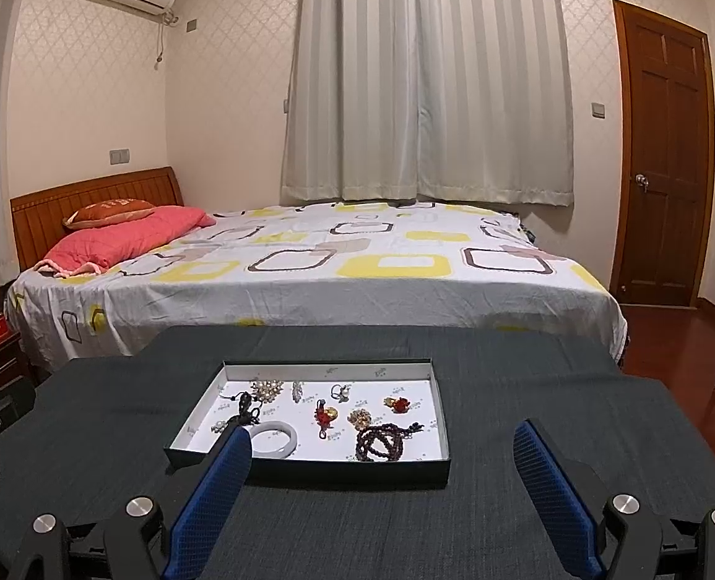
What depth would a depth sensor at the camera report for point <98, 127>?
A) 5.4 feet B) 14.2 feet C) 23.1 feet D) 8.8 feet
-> A)
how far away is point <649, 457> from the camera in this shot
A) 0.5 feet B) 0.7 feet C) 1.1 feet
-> C)
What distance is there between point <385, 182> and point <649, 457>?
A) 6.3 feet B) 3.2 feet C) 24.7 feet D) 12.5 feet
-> A)
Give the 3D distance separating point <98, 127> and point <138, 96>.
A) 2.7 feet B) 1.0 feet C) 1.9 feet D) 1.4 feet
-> D)
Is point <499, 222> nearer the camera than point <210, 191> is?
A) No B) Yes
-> B)
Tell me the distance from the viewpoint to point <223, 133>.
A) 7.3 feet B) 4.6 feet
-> A)
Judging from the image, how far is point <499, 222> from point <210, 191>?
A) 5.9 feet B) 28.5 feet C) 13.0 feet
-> A)
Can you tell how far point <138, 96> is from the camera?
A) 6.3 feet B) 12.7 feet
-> A)
